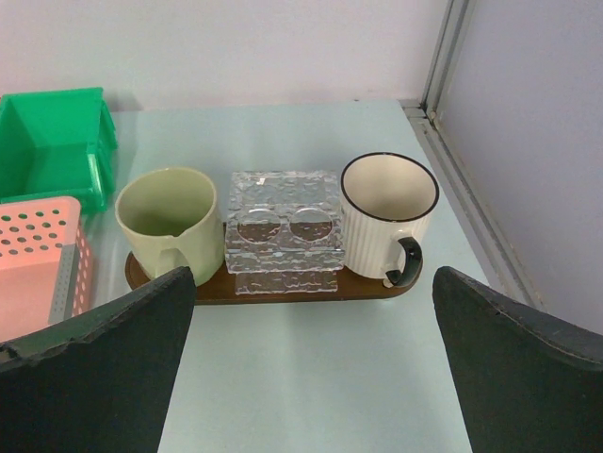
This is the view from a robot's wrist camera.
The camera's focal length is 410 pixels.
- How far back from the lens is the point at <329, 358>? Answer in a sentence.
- The depth of the point at <329, 358> is 15.0 in.
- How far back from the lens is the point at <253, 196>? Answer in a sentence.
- The depth of the point at <253, 196> is 14.5 in.
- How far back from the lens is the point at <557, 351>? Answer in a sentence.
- The depth of the point at <557, 351> is 2.9 in.
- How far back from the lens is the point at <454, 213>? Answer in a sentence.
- The depth of the point at <454, 213> is 20.3 in.
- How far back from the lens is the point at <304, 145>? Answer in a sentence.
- The depth of the point at <304, 145> is 23.2 in.
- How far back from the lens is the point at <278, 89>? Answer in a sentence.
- The depth of the point at <278, 89> is 26.5 in.
